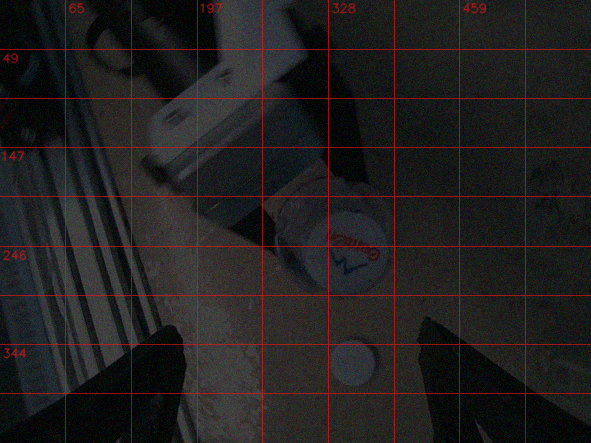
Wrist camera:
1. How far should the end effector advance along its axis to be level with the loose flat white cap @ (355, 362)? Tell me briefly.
15.5 centimeters in the pointing direction.
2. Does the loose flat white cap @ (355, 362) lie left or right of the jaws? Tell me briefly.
The answer is right.
